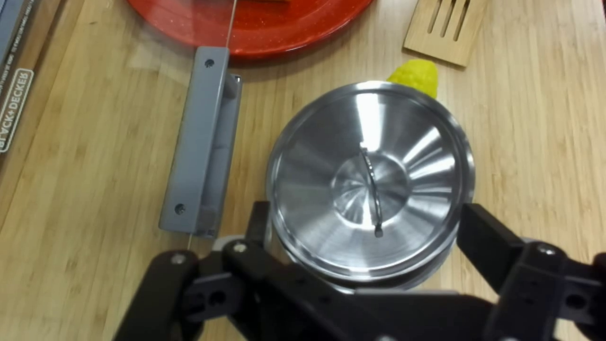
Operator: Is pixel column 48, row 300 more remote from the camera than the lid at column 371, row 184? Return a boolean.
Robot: true
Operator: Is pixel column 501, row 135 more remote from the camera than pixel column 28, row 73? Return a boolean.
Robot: true
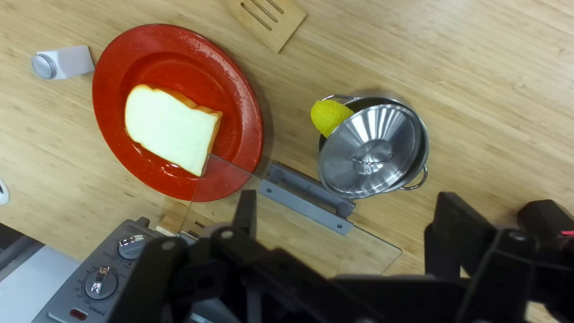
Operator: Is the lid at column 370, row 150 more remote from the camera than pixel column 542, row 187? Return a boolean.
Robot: false
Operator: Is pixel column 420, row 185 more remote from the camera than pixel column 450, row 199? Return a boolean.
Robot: true
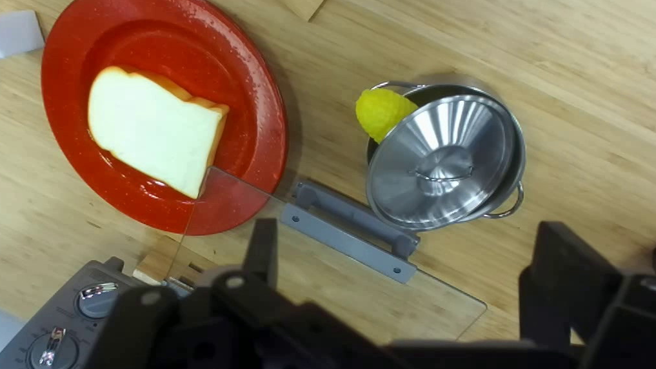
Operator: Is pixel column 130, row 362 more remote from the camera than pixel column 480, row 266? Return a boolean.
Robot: false
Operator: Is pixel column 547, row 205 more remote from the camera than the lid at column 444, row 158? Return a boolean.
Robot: true
